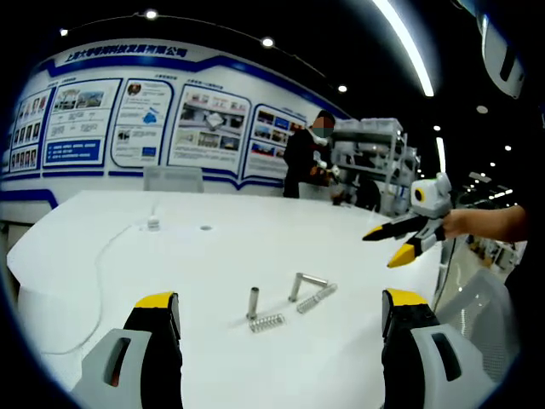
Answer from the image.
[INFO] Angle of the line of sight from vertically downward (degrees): 79
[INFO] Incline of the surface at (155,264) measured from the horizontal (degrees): 0
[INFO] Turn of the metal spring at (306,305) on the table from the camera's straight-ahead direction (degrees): 47
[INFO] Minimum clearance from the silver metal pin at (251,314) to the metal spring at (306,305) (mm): 72
